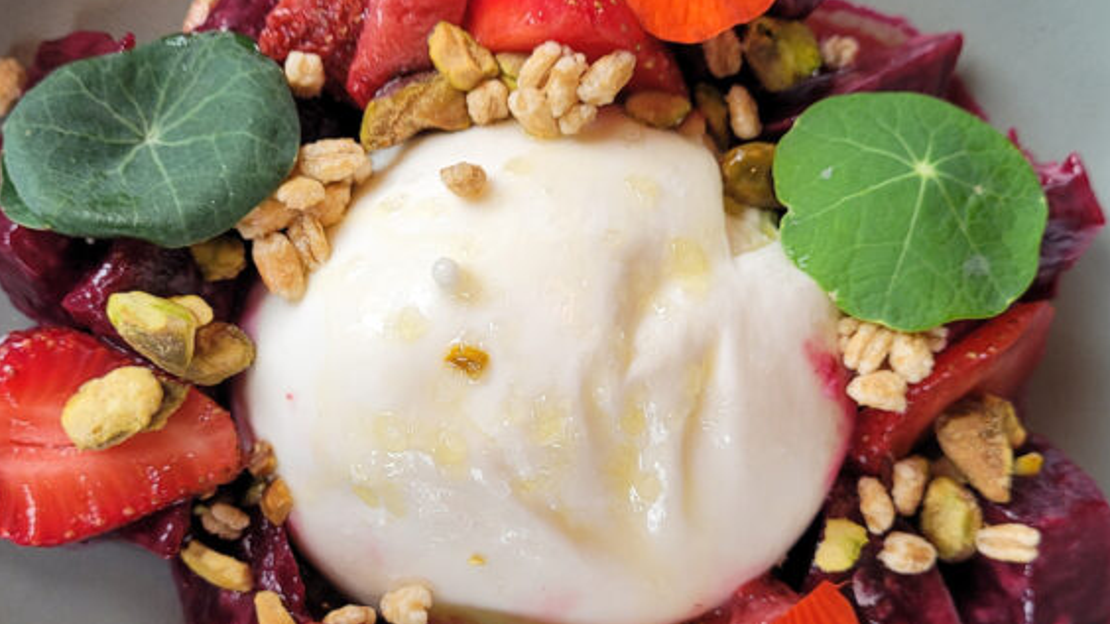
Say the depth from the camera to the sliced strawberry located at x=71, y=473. 9.9 inches
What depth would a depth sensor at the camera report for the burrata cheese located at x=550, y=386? 9.6 inches
